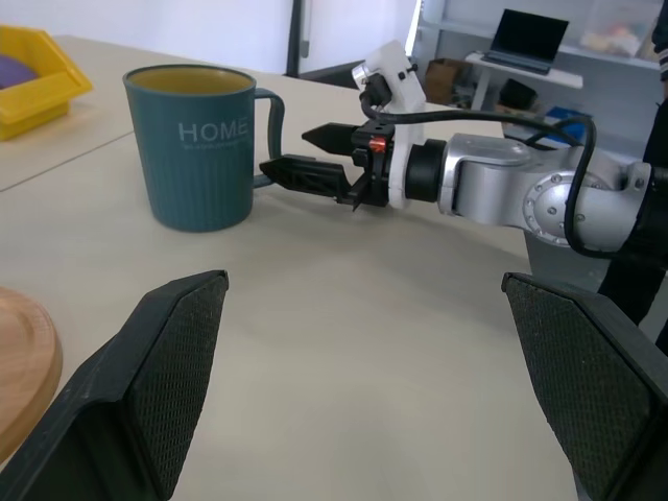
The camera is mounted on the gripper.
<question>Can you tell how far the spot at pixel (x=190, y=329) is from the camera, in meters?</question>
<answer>I'd estimate 0.079 m.</answer>
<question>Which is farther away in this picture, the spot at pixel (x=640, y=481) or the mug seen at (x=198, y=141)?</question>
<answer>The mug seen at (x=198, y=141) sits farther back.</answer>
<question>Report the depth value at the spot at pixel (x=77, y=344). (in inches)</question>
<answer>I'd estimate 8.4 in.</answer>
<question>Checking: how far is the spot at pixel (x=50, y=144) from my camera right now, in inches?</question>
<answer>Around 15.7 in.</answer>
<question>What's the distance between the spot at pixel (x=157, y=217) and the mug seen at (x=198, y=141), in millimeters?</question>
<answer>Straight line: 79 mm.</answer>
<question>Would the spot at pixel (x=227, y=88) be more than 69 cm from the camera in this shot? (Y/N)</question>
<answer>N</answer>
